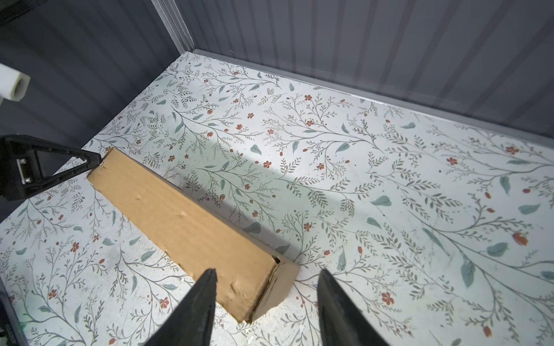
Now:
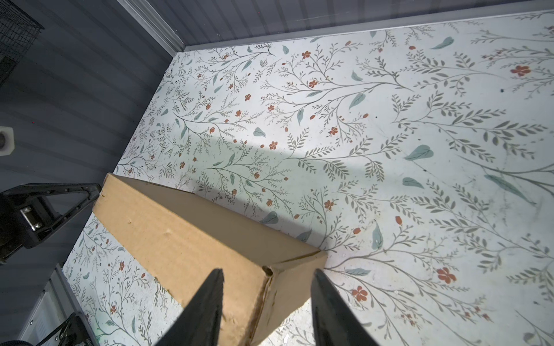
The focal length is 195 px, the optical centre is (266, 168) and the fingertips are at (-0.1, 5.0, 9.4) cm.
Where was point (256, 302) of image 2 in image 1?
[265, 281]
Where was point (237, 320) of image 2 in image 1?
[246, 294]
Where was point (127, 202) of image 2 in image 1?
[136, 179]
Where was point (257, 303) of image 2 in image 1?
[265, 282]
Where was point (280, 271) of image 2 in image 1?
[283, 262]
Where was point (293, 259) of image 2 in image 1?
[286, 259]
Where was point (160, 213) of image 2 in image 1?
[174, 196]
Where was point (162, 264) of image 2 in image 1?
[173, 241]
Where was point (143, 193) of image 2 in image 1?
[155, 175]
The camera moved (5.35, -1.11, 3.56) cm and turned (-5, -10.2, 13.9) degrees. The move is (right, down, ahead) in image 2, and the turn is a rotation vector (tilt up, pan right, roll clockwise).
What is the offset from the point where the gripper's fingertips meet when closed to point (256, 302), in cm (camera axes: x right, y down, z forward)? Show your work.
Same point in image 1: (265, 281)
Lens distortion: small
With the camera's turn undone = (265, 281) rotated by (5, 10.2, -13.9) degrees = (324, 255)
Shift in x = 324 - 256 = 68 px
Pixels from centre = 324 - 266 = 58 px
Depth = (focal length * move right - pixels from centre * move ahead) / shift = (195 * 5.35 - 58 * 3.56) / 68 = (1043.25 - 206.48) / 68 = 836.77 / 68 = 12.3 cm
Right of the camera ≈ -0.6 cm
Down from the camera ≈ 7.9 cm
From the fingertips = (right, down, depth) - fingertips = (-0.6, 7.9, 12.3) - (-0.1, 5.0, 9.4) = (-0.5, 2.9, 2.9) cm
Between the fingers? no
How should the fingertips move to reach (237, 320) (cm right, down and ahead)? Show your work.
Same point in image 1: (246, 294)
Lens distortion: small
With the camera's turn undone = (246, 294) rotated by (5, 10.2, -13.9) degrees = (308, 269)
Shift in x = 308 - 237 = 71 px
Pixels from centre = 308 - 266 = 42 px
Depth = (focal length * move right - pixels from centre * move ahead) / shift = (195 * 5.35 - 42 * 3.56) / 71 = (1043.25 - 149.52) / 71 = 893.73 / 71 = 12.6 cm
Right of the camera ≈ -1.9 cm
Down from the camera ≈ 9.3 cm
From the fingertips = (right, down, depth) - fingertips = (-1.9, 9.3, 12.6) - (-0.1, 5.0, 9.4) = (-1.8, 4.3, 3.2) cm
Between the fingers? no
